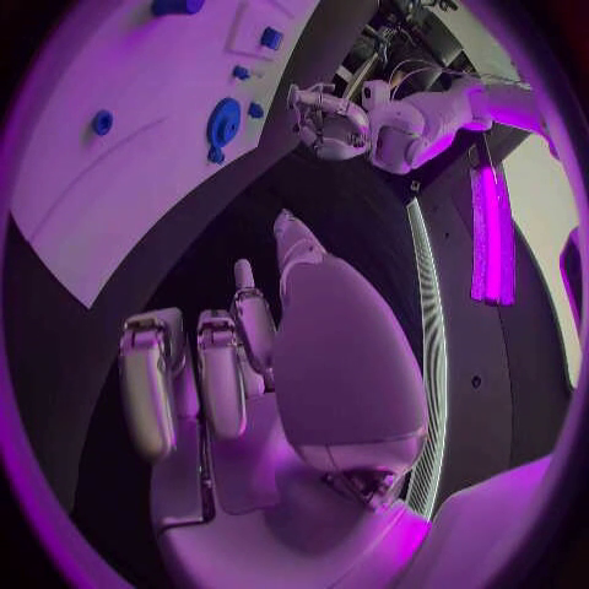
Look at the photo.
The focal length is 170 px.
Question: what depth is point (273, 112) at
In inches, please. A rough figure will do. Use a full sentence.
Answer: The distance from the camera to point (273, 112) comes out to 11 inches.

Question: what depth is point (172, 216) at
In inches, please. A rough figure will do. Use a full sentence.
Answer: The distance from the camera to point (172, 216) comes out to 8 inches.

Question: what depth is point (249, 151) at
In inches, please. A rough figure will do. Use a full sentence.
Answer: The distance from the camera to point (249, 151) comes out to 12 inches.

Question: what depth is point (219, 119) at
In inches, please. A rough figure will do. Use a full sentence.
Answer: The distance from the camera to point (219, 119) comes out to 6 inches.

Question: what depth is point (231, 194) at
In inches, please. A rough figure will do. Use a full sentence.
Answer: The distance from the camera to point (231, 194) comes out to 15 inches.

Question: what depth is point (163, 216) at
In inches, please. A rough figure will do. Use a full sentence.
Answer: The distance from the camera to point (163, 216) comes out to 7 inches.

Question: What's the camera depth reading for point (179, 136) in inches? A rough figure will do. Use a full sentence.
Answer: Point (179, 136) sits 5 inches from the camera.

Question: How far is point (179, 136) away from point (231, 194) in inches? A rough figure will do. Use a full sentence.
Answer: Measured in 3D, the distance from point (179, 136) to point (231, 194) is 10 inches.

